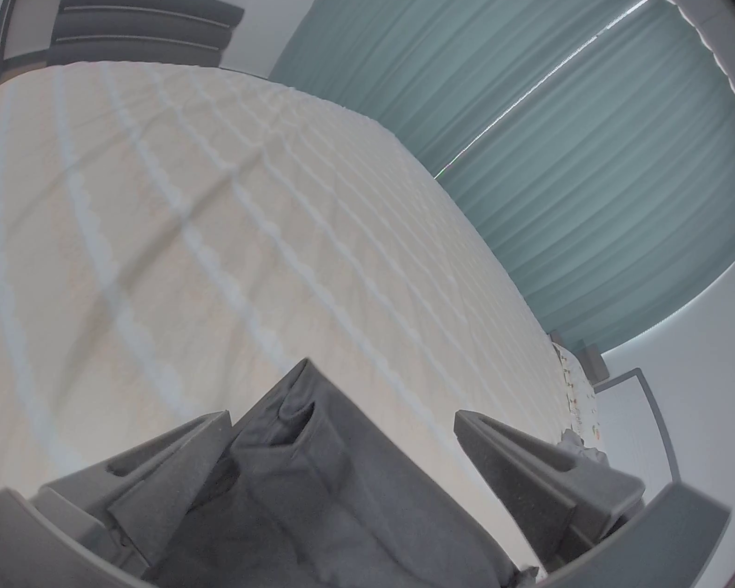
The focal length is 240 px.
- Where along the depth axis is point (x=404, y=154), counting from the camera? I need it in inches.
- Approx. 38.7 inches
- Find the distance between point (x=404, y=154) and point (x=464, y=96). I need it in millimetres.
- Approx. 710 millimetres
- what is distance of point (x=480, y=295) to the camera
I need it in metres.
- Approx. 0.595 metres
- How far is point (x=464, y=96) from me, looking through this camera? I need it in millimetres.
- Approx. 1149 millimetres
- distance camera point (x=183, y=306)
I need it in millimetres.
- Approx. 139 millimetres
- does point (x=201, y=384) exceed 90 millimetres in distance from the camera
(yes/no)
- Yes
